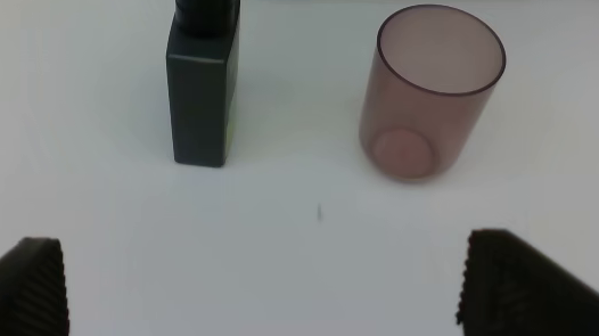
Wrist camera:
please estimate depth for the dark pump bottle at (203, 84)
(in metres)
Looks like 0.377 m.

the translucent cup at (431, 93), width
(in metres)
0.066 m wide.

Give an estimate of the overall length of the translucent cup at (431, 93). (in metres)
Roughly 0.110 m at its longest.

